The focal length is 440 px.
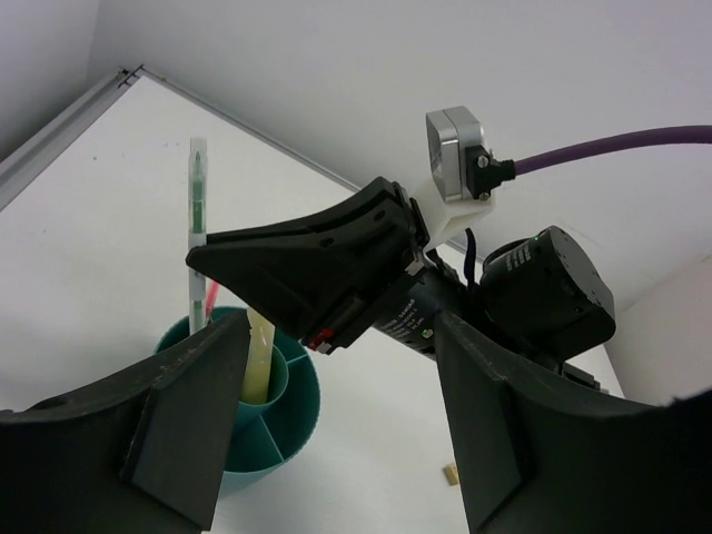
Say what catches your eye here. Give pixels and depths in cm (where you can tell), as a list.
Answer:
- pink-red pen (210, 294)
- tan eraser (451, 475)
- cup (293, 403): 41.3 cm
- yellow marker (259, 359): 35.6 cm

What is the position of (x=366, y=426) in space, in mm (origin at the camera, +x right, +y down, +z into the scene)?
(7, 187, 513)

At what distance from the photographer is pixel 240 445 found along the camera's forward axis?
37.4 centimetres

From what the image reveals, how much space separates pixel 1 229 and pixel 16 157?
0.453 ft

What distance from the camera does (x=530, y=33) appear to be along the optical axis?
677 millimetres

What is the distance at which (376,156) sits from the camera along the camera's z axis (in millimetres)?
835

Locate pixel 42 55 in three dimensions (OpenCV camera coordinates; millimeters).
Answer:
(-421, -282, 572)

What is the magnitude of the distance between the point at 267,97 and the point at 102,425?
77.7 centimetres

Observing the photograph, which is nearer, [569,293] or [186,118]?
[569,293]

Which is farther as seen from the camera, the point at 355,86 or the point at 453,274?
the point at 355,86

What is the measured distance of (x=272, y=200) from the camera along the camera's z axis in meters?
0.66

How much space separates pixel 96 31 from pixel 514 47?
26.46 inches

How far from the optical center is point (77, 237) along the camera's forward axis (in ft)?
1.51

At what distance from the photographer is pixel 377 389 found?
0.56 m

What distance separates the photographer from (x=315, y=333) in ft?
0.84

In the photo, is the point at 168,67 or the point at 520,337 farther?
the point at 168,67

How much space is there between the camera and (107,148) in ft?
1.80

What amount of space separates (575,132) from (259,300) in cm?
74.8
